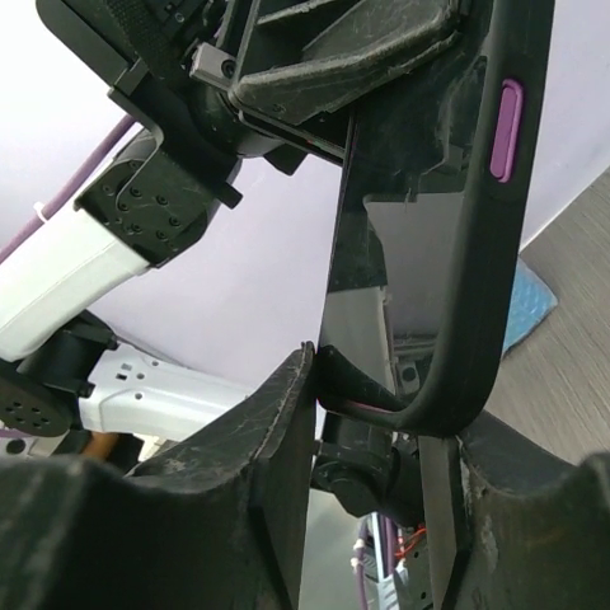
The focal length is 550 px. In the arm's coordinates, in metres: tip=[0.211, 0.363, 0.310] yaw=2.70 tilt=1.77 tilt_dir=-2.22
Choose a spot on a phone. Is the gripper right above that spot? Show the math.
Phone: pixel (441, 139)
Going straight down, the gripper lands: right of the image
Offset right in the image ≈ 0.056 m (measured in the arm's xy plane; from this camera angle, the point appears left of the landing spot)
Offset up in the image ≈ -0.003 m
Image right, in the arm's axes = (cos(yaw), sin(yaw)) = (cos(2.70), sin(2.70)) = (-0.904, 0.427)
Image up, in the arm's axes = (-sin(yaw), cos(yaw)) = (-0.427, -0.904)
Move = offset right × image right + offset up × image up = 0.056 × (-0.904, 0.427) + (-0.003) × (-0.427, -0.904) = (-0.049, 0.027) m
New position = tip + move = (0.211, 0.363) + (-0.049, 0.027) = (0.162, 0.390) m
Length of the move = √((-0.049)² + 0.027²) = 0.056 m
Lined up (within 0.02 m)? 0.056 ≥ 0.02, so no
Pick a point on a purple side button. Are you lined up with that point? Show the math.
Purple side button: pixel (508, 121)
Going straight down, the gripper lands: right of the image
Offset right in the image ≈ 0.069 m (measured in the arm's xy plane; from this camera angle, the point appears left of the landing spot)
Offset up in the image ≈ -0.016 m
Image right, in the arm's axes = (cos(yaw), sin(yaw)) = (cos(2.70), sin(2.70)) = (-0.904, 0.427)
Image up, in the arm's axes = (-sin(yaw), cos(yaw)) = (-0.427, -0.904)
Move = offset right × image right + offset up × image up = 0.069 × (-0.904, 0.427) + (-0.016) × (-0.427, -0.904) = (-0.056, 0.044) m
New position = tip + move = (0.211, 0.363) + (-0.056, 0.044) = (0.155, 0.407) m
Length of the move = √((-0.056)² + 0.044²) = 0.071 m
Lined up (within 0.02 m)? 0.071 ≥ 0.02, so no
